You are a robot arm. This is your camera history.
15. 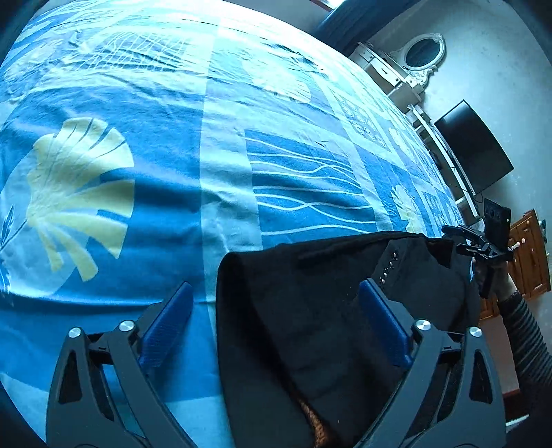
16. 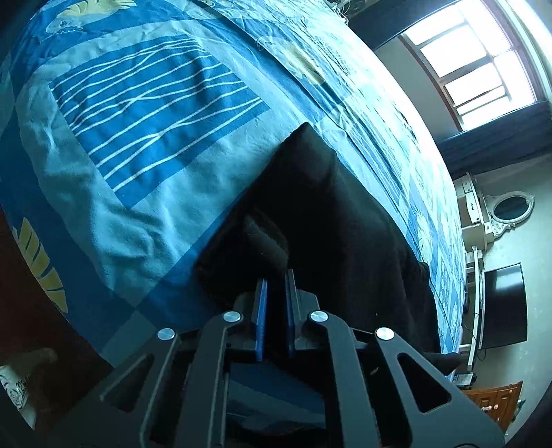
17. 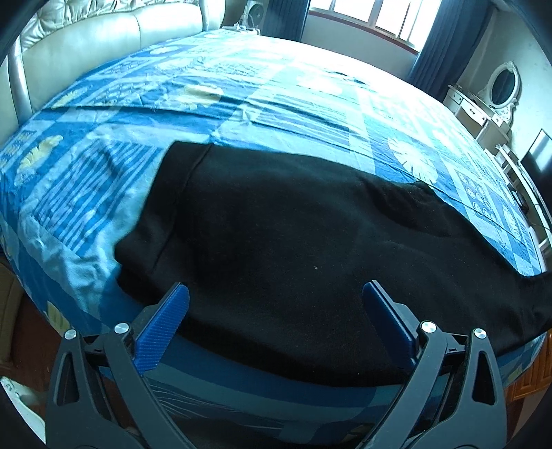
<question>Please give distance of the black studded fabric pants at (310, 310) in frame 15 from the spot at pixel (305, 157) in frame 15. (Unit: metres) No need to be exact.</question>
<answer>Around 0.15 meters</answer>
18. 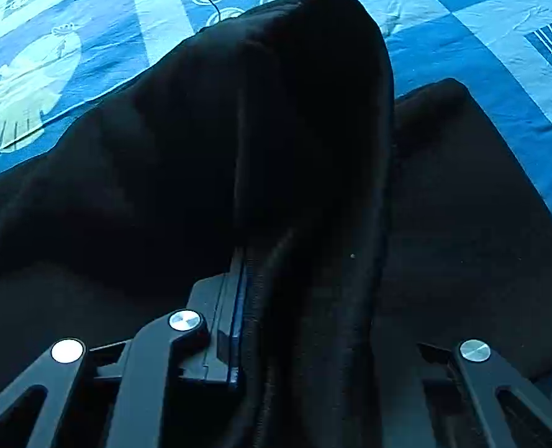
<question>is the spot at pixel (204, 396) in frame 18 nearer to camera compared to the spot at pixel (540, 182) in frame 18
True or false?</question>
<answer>True</answer>
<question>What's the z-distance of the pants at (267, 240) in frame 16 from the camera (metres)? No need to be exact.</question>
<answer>Around 0.12 meters</answer>
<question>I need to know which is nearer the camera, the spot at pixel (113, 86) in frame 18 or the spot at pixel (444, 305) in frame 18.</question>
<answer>The spot at pixel (444, 305) in frame 18</answer>
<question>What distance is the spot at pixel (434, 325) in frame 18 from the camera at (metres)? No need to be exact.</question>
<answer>Around 0.14 meters</answer>
